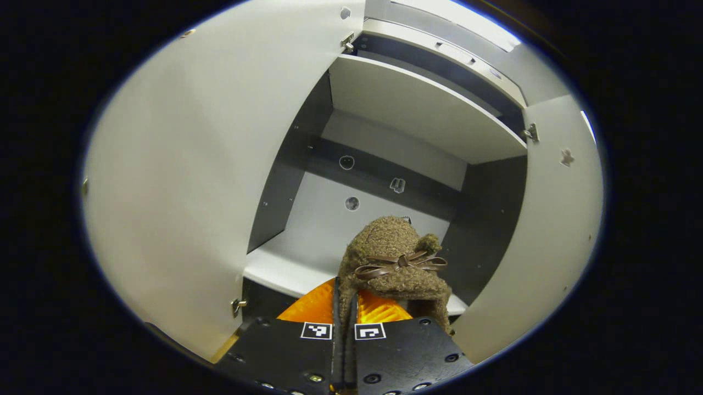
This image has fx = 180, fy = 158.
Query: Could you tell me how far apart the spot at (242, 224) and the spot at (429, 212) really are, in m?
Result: about 0.455 metres
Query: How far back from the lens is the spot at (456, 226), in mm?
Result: about 448 millimetres
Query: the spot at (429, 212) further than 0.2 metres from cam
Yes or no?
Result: yes
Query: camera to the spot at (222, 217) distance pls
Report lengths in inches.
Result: about 6.1 inches
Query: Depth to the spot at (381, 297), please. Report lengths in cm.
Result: about 10.0 centimetres
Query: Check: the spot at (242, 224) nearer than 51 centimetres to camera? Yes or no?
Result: yes
